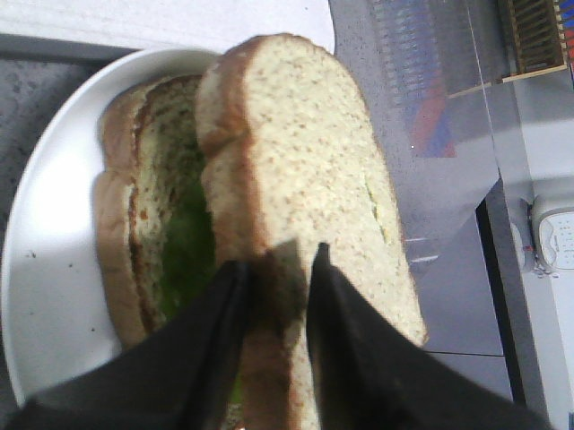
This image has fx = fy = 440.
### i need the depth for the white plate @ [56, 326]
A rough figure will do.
5 inches or so.

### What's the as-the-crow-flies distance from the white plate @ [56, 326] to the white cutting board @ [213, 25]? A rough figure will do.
That's roughly 6 inches.

